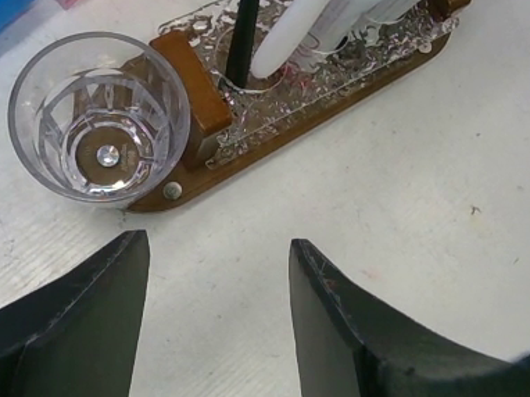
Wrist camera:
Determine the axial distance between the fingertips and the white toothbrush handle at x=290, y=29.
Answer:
Roughly 132 mm.
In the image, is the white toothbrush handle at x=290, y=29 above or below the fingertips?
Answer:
Above.
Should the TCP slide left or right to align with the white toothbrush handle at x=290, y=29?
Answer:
Right.
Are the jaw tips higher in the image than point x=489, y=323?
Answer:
Yes.
